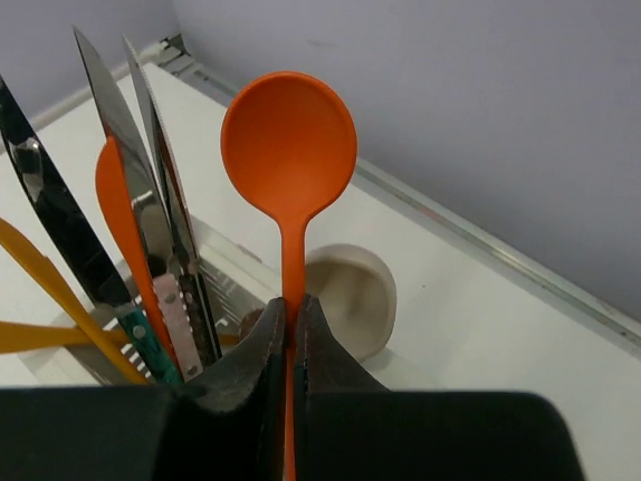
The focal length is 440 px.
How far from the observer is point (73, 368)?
192 millimetres

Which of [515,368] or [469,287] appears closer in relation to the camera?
[515,368]

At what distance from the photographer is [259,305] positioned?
0.209m

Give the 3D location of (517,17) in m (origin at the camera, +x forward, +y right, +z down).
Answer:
(0.280, 0.123, -0.140)

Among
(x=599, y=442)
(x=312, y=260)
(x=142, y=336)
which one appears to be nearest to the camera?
(x=312, y=260)

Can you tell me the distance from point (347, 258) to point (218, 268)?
0.079 m

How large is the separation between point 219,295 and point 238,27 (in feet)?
1.202

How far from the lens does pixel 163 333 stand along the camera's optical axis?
231 millimetres

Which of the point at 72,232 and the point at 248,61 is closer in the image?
the point at 72,232

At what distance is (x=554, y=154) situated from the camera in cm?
32.2

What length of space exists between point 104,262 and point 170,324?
0.048 metres

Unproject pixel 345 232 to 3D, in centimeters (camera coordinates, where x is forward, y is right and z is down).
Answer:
(38.3, 2.1, -0.7)

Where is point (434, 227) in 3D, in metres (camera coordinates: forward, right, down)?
(0.406, 0.104, -0.012)

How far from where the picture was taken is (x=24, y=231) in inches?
15.93

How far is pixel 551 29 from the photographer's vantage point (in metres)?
0.271

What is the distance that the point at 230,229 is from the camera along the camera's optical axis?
1.283 feet

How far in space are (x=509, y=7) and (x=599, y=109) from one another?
8.6 cm

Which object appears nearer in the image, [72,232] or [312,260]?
[312,260]

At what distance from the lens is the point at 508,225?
395 millimetres

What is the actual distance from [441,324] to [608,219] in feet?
0.471

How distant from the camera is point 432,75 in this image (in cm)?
35.2

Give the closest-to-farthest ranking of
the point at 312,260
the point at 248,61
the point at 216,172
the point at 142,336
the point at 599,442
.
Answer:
the point at 312,260 → the point at 142,336 → the point at 599,442 → the point at 216,172 → the point at 248,61
